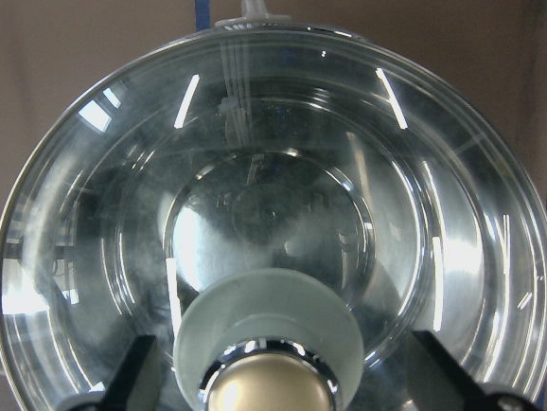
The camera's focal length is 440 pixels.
hand lateral shift for the gold knob: Left: 0.6 cm
